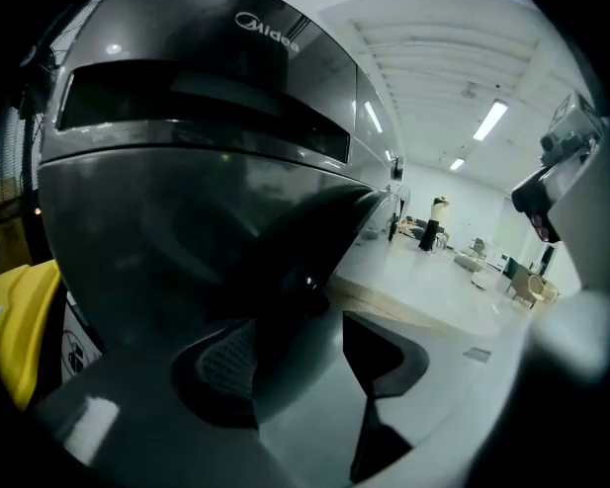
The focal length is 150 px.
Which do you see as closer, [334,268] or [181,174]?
[181,174]

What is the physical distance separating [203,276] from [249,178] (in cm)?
6.4

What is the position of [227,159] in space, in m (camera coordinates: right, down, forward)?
(-0.036, -0.040, 0.060)

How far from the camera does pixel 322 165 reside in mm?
101

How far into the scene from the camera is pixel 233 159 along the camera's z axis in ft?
0.204

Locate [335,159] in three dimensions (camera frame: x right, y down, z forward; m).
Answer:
(0.024, -0.066, 0.107)

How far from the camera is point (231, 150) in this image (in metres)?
0.060

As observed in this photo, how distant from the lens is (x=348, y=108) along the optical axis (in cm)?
9.7

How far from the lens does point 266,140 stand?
0.230 ft

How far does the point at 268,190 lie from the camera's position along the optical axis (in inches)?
3.66

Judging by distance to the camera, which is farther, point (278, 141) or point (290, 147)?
point (290, 147)

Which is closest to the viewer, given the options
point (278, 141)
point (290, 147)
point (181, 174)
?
point (181, 174)

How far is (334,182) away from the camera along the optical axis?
0.111 m

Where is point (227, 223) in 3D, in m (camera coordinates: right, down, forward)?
(-0.039, -0.010, 0.069)

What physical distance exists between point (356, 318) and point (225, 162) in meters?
0.107

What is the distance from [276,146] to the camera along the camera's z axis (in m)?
0.073

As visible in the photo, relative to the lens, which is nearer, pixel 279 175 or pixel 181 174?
pixel 181 174

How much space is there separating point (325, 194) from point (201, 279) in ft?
0.340

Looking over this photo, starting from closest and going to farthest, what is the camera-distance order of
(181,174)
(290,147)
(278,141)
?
(181,174) < (278,141) < (290,147)

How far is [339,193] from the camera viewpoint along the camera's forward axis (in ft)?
0.386

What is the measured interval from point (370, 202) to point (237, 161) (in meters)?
0.100

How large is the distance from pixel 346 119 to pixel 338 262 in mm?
126

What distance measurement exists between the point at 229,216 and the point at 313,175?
64 millimetres
